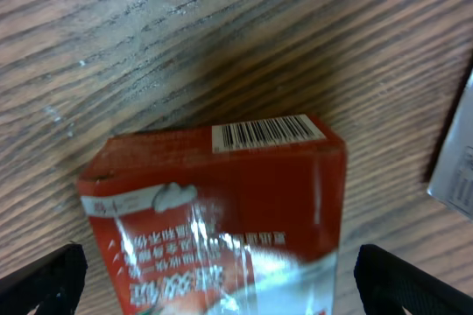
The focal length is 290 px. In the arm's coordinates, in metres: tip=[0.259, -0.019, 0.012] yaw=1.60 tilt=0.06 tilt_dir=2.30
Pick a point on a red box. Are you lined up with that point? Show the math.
Red box: pixel (212, 200)
Spot straight below the gripper: (215, 260)
Gap right in the image ≈ -0.001 m
Gap up in the image ≈ 0.029 m
Image right, in the arm's axes = (cos(yaw), sin(yaw)) = (cos(1.60), sin(1.60)) = (-0.029, 1.000)
Image up, in the arm's axes = (-sin(yaw), cos(yaw)) = (-1.000, -0.029)
Move = gap right * image right + gap up * image up = -0.001 * (-0.029, 1.000) + 0.029 * (-1.000, -0.029) = (-0.029, -0.002) m
Target = tip + move = (0.259, -0.019) + (-0.029, -0.002) = (0.230, -0.021) m
Length of the move = sqrt((-0.029)^2 + (-0.002)^2) = 0.029 m
Lined up (within 0.02 m)? 0.029 >= 0.02, so no
